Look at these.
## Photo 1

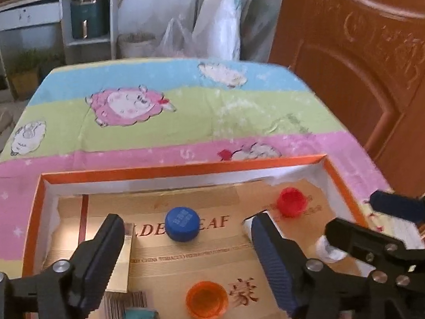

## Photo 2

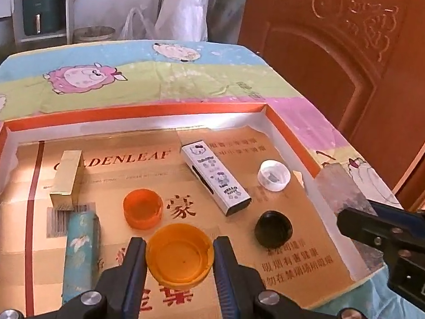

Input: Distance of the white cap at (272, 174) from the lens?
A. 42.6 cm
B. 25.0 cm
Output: B
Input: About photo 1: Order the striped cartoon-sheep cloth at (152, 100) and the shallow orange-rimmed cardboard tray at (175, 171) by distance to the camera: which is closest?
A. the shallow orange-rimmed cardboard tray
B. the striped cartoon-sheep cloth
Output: A
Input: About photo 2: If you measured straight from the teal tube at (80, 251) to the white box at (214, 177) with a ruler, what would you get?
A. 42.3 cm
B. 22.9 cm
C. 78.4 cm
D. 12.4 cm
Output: D
